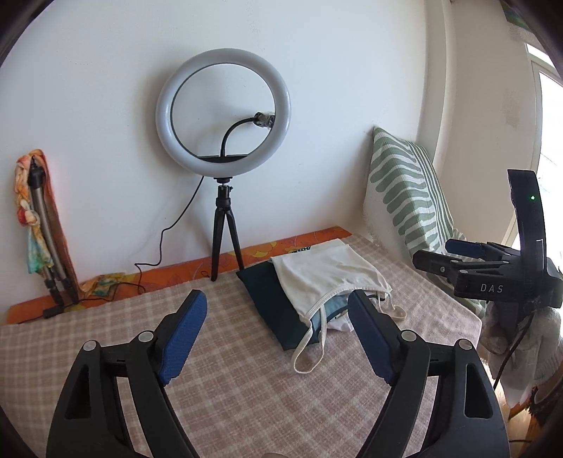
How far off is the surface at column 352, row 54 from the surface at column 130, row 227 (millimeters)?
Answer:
Approximately 781 millimeters.
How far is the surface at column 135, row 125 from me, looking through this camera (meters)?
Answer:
Somewhere near 0.302 meters.
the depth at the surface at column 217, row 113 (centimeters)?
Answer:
That's 38.4 centimeters.
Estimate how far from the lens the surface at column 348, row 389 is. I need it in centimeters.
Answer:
Maybe 26.5 centimeters.
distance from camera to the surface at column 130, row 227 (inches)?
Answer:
15.2 inches, roughly.
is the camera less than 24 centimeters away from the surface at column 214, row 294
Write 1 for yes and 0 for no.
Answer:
0
